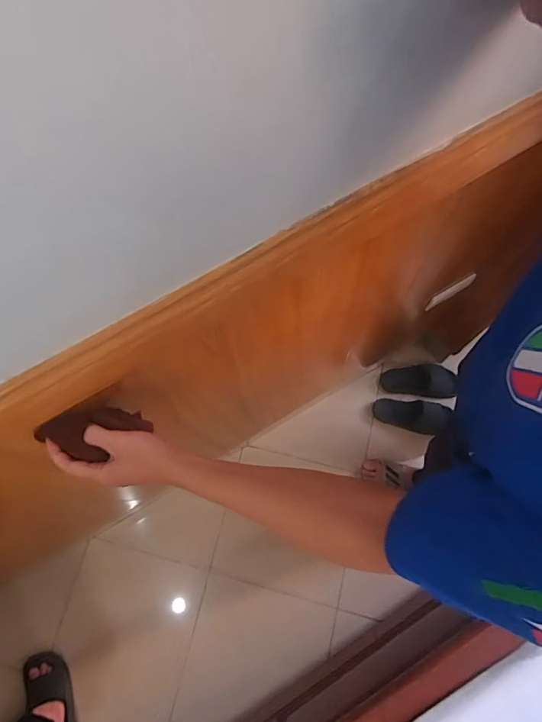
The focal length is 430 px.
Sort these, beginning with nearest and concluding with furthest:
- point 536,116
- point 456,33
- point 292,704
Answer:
point 456,33
point 536,116
point 292,704

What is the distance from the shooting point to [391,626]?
44.75 inches

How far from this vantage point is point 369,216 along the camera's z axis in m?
0.471

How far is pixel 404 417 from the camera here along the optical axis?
1.353 meters

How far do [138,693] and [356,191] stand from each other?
143.1cm

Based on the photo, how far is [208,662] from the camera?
1186mm

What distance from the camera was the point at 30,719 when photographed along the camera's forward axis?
112.9 centimetres

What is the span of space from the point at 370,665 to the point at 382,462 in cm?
53.7

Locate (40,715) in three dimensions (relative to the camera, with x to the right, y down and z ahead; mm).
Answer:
(-616, 949, 1147)

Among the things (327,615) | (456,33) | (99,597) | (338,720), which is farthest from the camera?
(99,597)

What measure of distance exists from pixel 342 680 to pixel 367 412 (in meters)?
0.748

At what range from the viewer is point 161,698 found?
3.952ft

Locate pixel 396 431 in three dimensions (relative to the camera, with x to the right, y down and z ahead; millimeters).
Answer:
(405, 227, 1381)

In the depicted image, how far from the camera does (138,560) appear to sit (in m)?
1.567

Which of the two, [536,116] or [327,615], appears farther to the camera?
[327,615]

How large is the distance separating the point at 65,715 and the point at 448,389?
145.7 cm

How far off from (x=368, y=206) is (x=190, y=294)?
21.0 centimetres

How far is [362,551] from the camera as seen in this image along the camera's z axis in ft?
1.319

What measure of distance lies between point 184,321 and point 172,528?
1.061m

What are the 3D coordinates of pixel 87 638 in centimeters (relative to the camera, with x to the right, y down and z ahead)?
(-56.8, 85.9, 132.6)

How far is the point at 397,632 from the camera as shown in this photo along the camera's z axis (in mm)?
1093

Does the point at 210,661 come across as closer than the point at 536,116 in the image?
No

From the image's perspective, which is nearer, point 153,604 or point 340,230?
point 340,230
